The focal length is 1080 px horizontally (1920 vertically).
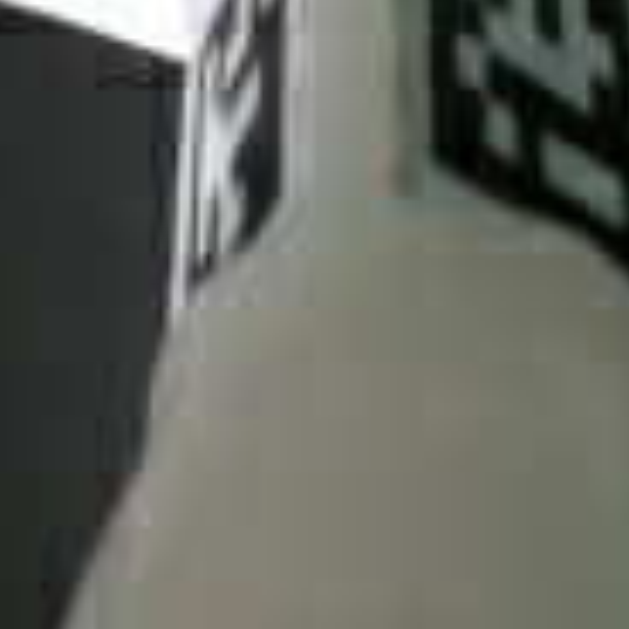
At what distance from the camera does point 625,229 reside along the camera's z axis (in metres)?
0.082

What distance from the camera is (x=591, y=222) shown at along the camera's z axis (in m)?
0.081

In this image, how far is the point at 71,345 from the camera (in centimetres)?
29.0

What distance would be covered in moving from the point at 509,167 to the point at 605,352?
1.1cm

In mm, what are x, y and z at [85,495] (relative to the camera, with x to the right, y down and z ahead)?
(-69, 31, 329)

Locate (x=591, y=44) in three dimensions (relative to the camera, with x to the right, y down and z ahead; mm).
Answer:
(22, -12, 85)

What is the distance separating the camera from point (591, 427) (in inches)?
2.64

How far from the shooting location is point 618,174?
83 millimetres

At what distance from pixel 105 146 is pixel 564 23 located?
179mm

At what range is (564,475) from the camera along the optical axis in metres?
0.065

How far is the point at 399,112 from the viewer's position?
75 mm

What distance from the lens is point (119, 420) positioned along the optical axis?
0.307 metres

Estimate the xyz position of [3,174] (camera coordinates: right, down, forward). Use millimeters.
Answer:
(-74, -19, 255)

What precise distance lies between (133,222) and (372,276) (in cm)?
20.0

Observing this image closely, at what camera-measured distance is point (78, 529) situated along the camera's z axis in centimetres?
33.9
